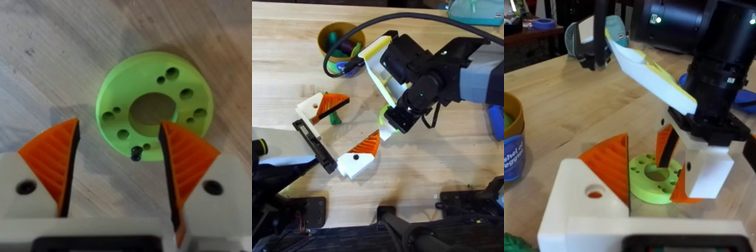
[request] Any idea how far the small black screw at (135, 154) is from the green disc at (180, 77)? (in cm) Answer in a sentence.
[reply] It's about 6.9cm.
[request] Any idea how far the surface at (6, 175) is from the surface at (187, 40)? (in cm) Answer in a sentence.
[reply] It's about 15.5cm.
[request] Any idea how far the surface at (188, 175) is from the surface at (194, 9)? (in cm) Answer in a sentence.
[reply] It's about 12.1cm.
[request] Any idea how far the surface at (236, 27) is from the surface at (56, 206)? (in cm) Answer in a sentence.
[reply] It's about 17.4cm.
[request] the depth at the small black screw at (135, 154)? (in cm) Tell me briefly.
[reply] 20.5cm from the camera.
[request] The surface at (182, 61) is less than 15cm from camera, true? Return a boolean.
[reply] false
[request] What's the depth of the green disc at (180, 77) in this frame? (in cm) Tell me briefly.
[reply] 19.0cm.
